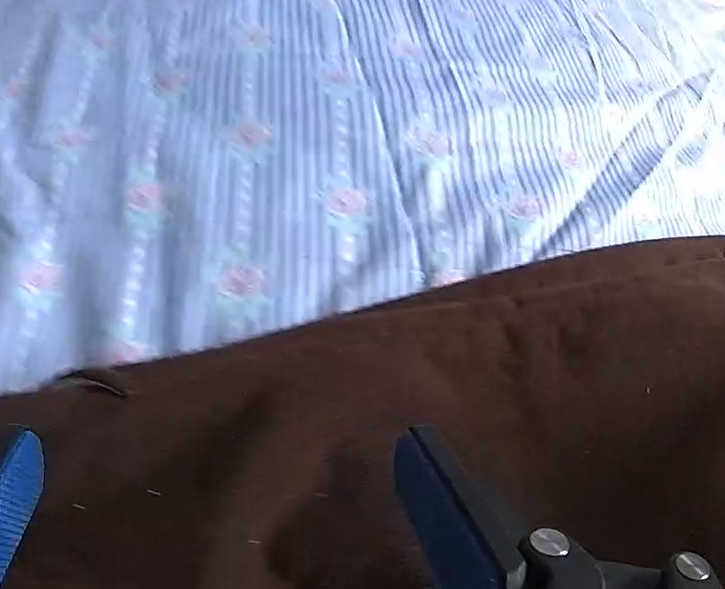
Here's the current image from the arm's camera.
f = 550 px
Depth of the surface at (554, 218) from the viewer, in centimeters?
31.1 centimeters.
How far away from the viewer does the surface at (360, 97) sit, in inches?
12.6 inches.
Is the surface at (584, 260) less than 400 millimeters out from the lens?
Yep.
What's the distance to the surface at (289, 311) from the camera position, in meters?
0.257 meters.
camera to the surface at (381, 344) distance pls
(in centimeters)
23.3 centimeters.
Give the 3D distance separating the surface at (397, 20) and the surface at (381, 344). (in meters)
0.256 meters.
